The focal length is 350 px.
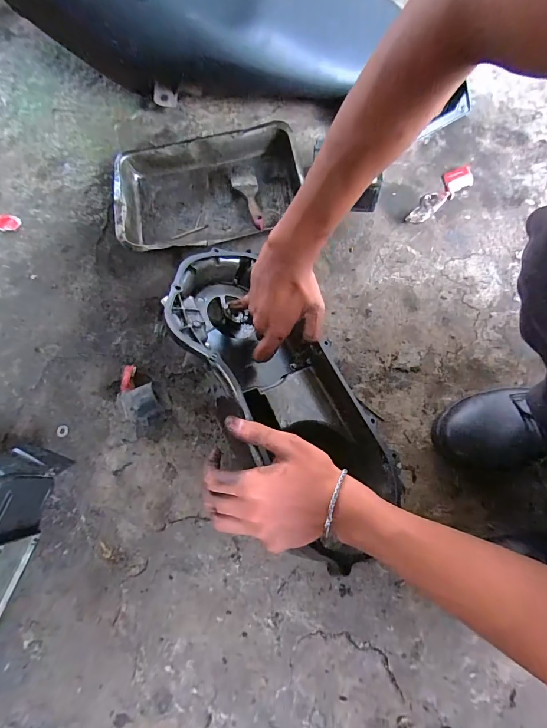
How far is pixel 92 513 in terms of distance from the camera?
50.0 centimetres

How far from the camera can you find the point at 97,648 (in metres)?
0.454

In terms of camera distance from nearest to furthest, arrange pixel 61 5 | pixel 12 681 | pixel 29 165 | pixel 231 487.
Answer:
pixel 231 487
pixel 12 681
pixel 61 5
pixel 29 165

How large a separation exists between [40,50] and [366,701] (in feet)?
4.030

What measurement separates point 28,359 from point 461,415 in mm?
646

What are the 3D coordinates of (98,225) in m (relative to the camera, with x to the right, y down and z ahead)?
(-0.297, -0.239, 0.610)

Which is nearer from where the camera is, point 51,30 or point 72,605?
point 72,605

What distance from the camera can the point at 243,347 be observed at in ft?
1.580

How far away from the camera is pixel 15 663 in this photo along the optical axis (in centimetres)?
45.8

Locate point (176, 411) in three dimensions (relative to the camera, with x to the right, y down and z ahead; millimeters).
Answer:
(-139, 68, 524)

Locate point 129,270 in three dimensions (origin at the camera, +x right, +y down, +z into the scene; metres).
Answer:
(-0.222, -0.148, 0.556)

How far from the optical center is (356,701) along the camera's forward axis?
42.0 centimetres

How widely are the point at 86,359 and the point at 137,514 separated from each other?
246 millimetres

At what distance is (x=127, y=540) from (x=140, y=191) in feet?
1.805

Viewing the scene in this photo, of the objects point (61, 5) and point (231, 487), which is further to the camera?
point (61, 5)

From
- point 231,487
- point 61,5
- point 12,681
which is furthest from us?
point 61,5

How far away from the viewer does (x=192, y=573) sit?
47.0cm

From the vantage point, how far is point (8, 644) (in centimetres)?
46.4

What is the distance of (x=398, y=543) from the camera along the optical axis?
0.917 feet

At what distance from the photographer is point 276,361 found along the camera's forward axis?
1.604 feet

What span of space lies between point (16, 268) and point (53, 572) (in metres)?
0.465

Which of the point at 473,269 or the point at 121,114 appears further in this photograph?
the point at 121,114

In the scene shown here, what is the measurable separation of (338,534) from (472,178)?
2.040ft
